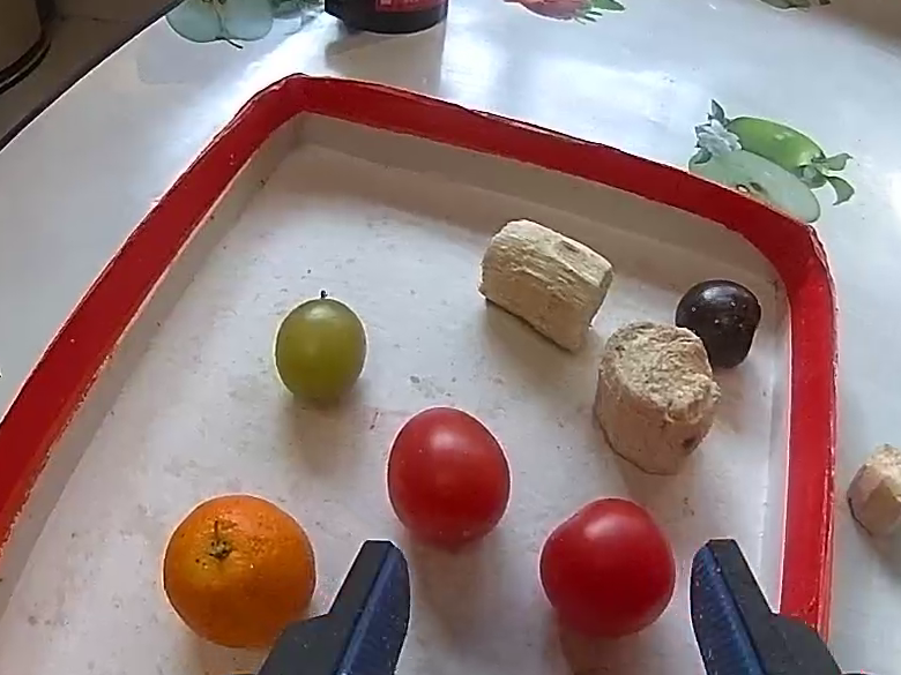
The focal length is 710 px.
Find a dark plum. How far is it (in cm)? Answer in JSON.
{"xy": [716, 325], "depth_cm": 21.3}
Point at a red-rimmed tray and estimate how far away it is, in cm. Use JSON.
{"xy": [816, 357], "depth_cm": 21.0}
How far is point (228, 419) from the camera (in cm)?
18.5
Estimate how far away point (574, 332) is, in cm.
20.7
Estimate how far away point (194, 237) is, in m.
0.206
